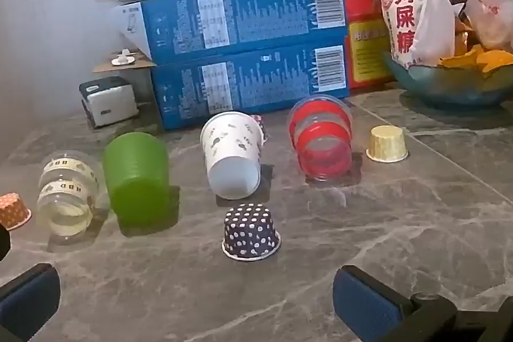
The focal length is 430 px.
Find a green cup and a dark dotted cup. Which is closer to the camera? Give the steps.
Green cup: at (136, 168), depth ~ 39.8 cm
Dark dotted cup: at (252, 238), depth ~ 32.6 cm
Comparison: 32.6 < 39.8
Closer to the camera: dark dotted cup
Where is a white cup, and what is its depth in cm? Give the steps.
Pixel: (232, 136)
Edges: (205, 155), (260, 155)
Size in pixels = 260 - 205 = 55 px
Physical size ~ 5.4 cm
Depth = focal length * physical size / size in pixels = 430 * 5.4 / 55 = 42.2 cm
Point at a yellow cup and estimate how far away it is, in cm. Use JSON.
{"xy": [387, 139], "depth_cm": 42.3}
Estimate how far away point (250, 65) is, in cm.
61.8
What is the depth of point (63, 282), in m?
0.344
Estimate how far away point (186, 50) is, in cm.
59.7
